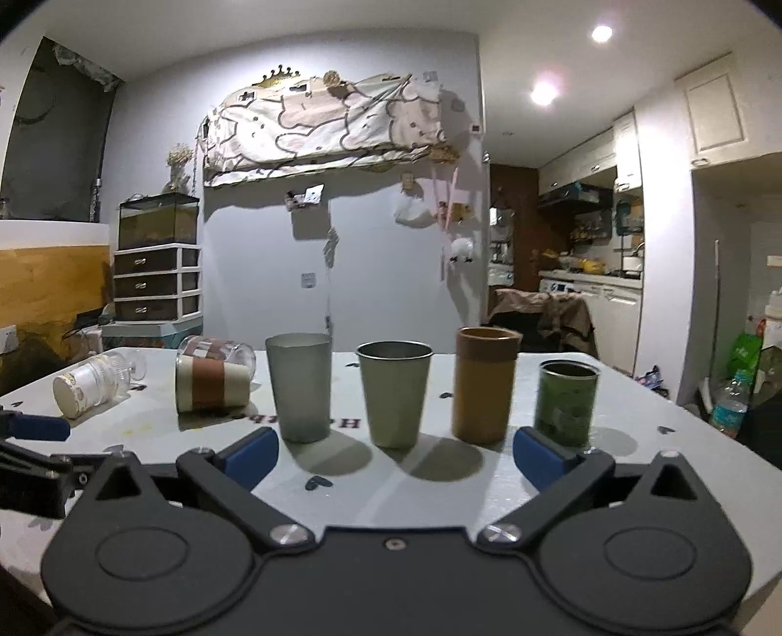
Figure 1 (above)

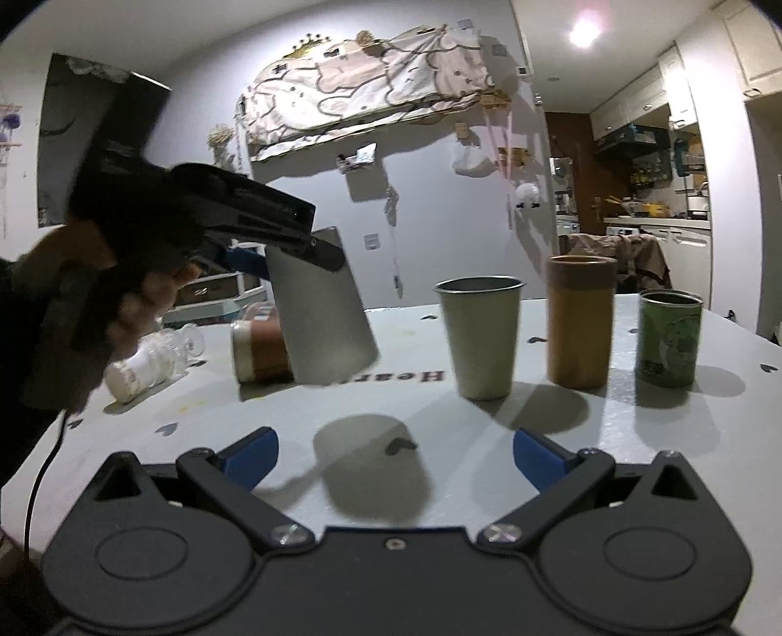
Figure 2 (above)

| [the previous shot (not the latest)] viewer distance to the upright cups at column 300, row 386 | 0.36 m. |
